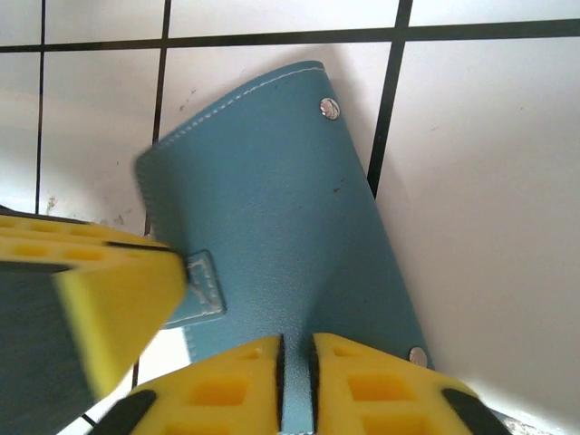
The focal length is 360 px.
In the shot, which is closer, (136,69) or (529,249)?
(529,249)

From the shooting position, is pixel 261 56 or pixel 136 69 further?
pixel 136 69

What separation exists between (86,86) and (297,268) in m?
0.155

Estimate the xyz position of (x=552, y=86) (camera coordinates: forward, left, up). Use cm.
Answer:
(8.6, -6.4, 3.3)

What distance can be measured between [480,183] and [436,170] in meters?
0.012

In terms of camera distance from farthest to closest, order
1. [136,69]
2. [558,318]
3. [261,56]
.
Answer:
[136,69]
[261,56]
[558,318]

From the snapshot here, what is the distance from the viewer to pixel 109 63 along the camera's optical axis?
6.69 inches

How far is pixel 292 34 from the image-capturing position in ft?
0.393

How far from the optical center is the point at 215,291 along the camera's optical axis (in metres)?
0.114

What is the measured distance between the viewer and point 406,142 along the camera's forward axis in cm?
10.4

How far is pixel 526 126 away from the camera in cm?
8.9

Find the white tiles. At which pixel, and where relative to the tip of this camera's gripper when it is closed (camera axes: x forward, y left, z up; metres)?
(489,181), offset (0.001, -0.051, 0.045)

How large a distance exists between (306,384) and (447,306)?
0.149 feet

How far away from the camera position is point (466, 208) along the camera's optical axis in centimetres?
9.7

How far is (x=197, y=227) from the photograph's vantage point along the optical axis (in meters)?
0.117

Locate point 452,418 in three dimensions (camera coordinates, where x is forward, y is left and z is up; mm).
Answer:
(54, -25, -30)

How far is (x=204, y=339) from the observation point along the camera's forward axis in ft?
0.389
